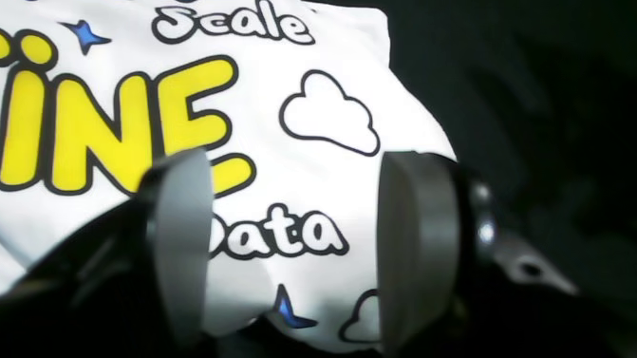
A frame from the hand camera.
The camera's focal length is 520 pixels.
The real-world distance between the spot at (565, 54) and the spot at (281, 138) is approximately 24.0cm.
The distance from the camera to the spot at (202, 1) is 27.0cm.
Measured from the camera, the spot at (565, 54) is 37.0cm away.
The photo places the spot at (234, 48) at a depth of 25.7cm.
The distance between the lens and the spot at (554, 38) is 37.5cm.
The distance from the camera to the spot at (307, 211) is 21.9cm.
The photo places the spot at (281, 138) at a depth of 23.7cm.
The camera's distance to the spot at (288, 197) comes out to 22.2cm.
